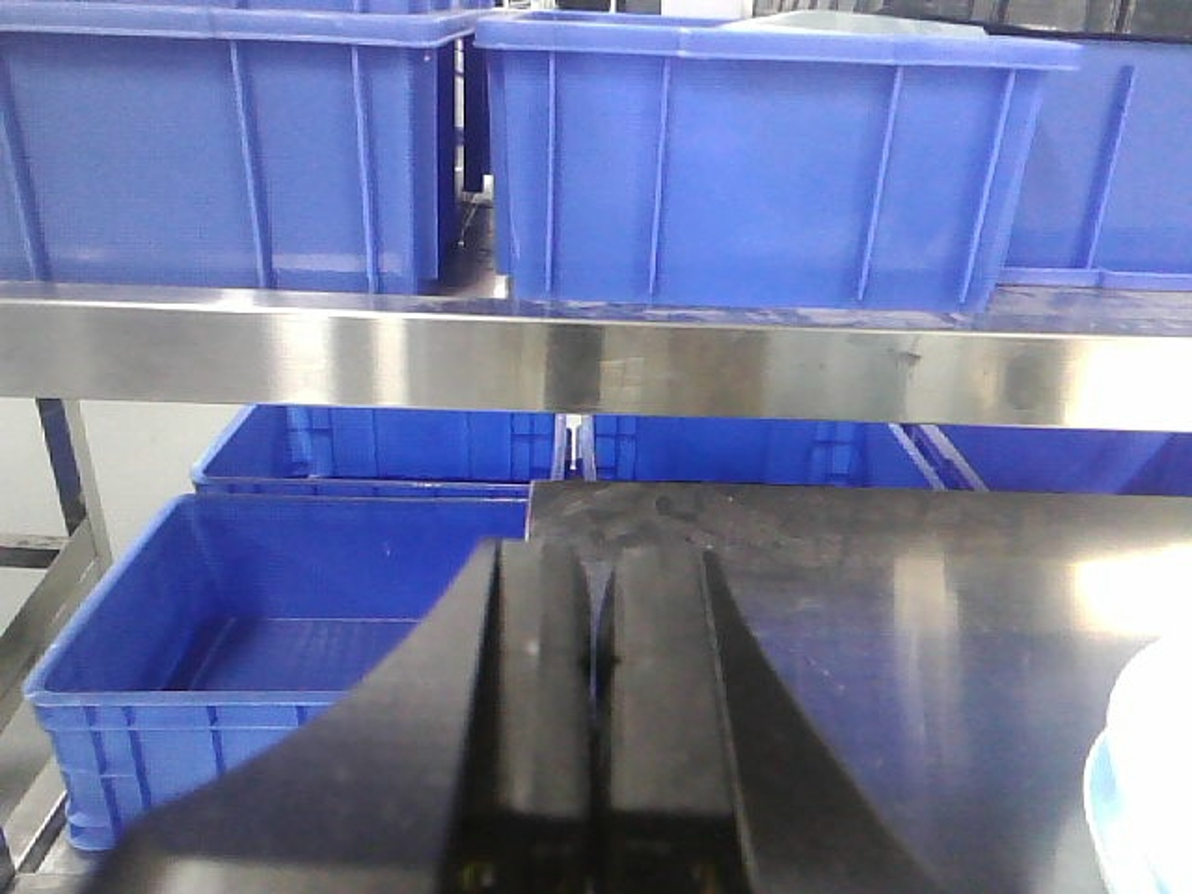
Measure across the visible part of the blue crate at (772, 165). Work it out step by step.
Physical size ~ 32.1 cm
Opposite edges: (494, 153), (1019, 177)
Size in the image = sqrt((1019 - 494)**2 + (177 - 153)**2) = 526 px
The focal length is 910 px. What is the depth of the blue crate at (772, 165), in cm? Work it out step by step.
Depth = focal length * physical size / size in the image = 910 * 32.1 / 526 = 55.5 cm
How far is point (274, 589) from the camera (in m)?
1.047
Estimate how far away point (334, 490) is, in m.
1.017
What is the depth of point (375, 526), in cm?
101.8
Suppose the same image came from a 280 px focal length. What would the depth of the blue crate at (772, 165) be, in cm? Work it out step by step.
Depth = focal length * physical size / size in the image = 280 * 32.1 / 526 = 17.1 cm
